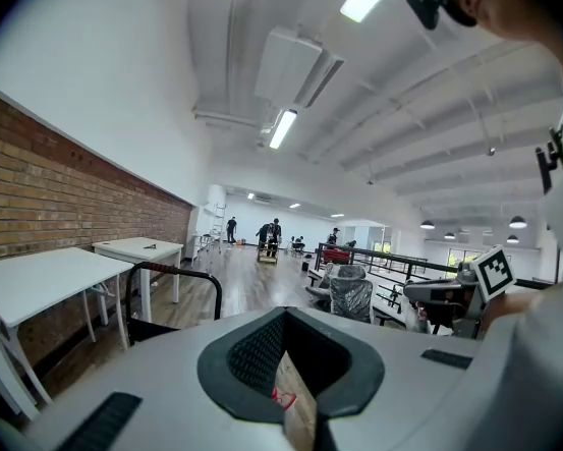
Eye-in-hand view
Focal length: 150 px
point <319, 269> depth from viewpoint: 456 cm
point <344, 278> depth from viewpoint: 168 cm
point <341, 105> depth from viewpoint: 225 cm
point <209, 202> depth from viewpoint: 399 cm
